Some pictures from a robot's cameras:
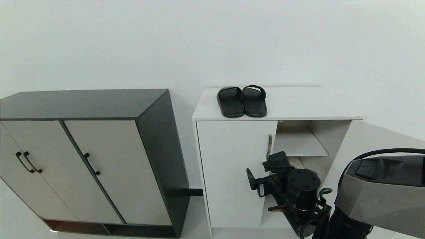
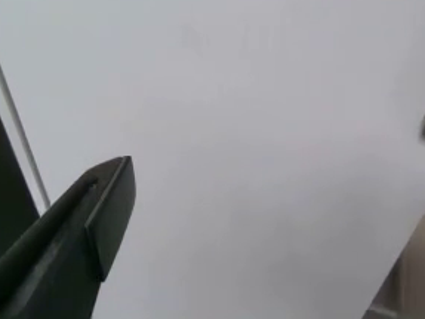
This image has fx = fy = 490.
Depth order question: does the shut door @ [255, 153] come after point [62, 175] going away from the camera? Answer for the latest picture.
no

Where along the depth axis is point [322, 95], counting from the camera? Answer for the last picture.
around 24.3 centimetres

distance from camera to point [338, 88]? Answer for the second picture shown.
around 23.7 centimetres

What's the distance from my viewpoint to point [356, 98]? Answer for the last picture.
around 23.7 centimetres

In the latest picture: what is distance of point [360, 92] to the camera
around 23.5 centimetres

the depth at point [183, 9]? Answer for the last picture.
around 24.1 centimetres

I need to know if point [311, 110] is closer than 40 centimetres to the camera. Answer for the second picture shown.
yes

